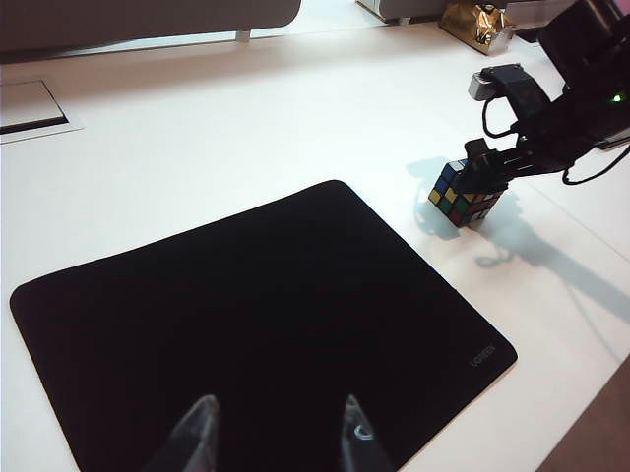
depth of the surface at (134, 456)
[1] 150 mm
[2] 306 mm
[2]
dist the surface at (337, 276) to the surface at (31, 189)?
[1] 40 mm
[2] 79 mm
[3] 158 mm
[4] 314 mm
[4]
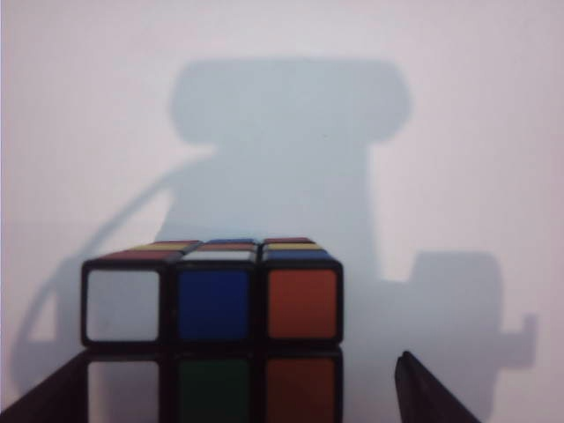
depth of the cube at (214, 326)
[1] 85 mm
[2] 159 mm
[1]
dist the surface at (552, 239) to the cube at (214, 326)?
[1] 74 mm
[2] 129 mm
[2]
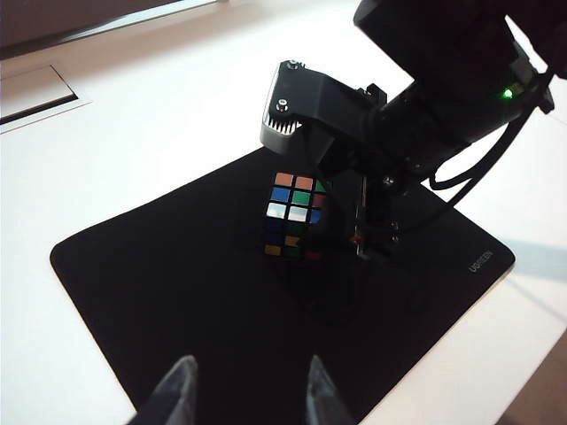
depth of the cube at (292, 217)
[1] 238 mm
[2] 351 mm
[2]
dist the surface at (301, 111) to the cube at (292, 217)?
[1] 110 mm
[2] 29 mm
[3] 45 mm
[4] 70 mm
[1]
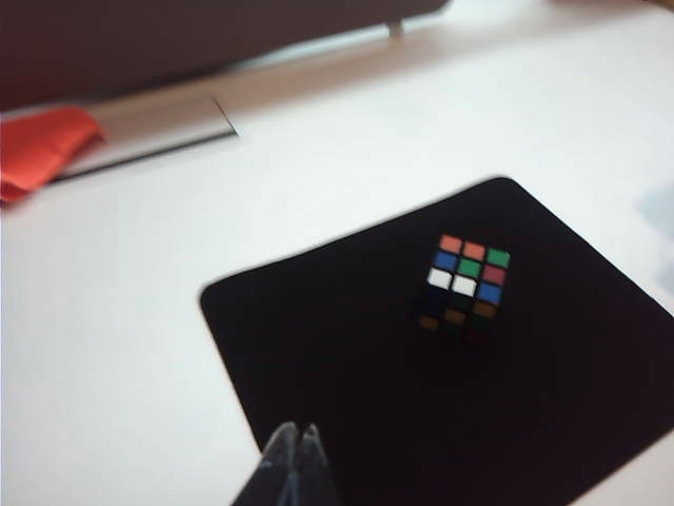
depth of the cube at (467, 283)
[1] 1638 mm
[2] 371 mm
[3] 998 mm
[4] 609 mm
[2]
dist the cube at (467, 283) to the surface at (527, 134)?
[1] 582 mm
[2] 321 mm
[2]
